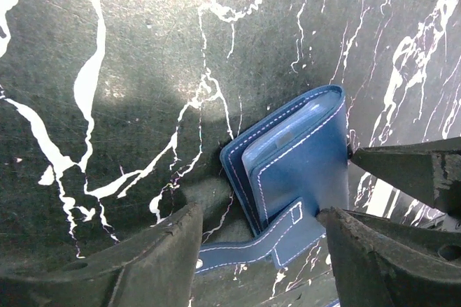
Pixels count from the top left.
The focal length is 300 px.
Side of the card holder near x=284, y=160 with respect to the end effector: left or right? Right.
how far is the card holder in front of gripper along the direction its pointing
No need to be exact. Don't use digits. Sixteen millimetres.
